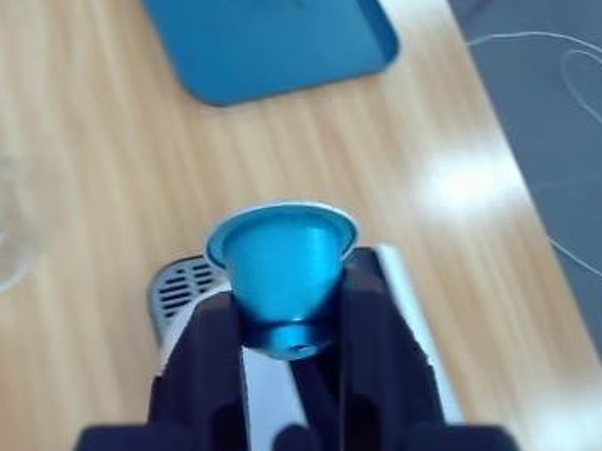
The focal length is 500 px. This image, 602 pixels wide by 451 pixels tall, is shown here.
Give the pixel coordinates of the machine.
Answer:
[186,295]

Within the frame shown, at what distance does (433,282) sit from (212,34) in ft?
0.998

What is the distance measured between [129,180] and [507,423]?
38.2cm

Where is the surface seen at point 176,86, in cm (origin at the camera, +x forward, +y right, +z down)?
(45.5, -10.7, -11.8)

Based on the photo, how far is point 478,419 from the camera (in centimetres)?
41.6

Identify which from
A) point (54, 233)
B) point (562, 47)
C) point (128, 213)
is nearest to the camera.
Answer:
point (54, 233)

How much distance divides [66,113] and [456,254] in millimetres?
361

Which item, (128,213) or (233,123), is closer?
(128,213)

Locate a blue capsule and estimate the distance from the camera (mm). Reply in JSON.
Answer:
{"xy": [282, 270], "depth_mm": 102}

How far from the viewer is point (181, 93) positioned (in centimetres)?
45.4

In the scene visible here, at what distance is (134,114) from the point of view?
429mm

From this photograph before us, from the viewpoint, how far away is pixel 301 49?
0.517 m

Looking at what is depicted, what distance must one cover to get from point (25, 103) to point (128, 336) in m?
0.201

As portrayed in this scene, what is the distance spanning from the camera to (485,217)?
514mm

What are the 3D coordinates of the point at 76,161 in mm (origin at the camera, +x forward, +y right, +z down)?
(395, -173, -48)

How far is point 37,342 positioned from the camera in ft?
1.079

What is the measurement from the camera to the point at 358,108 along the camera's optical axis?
516mm

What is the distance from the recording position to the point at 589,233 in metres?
1.701

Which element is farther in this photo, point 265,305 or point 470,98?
point 470,98
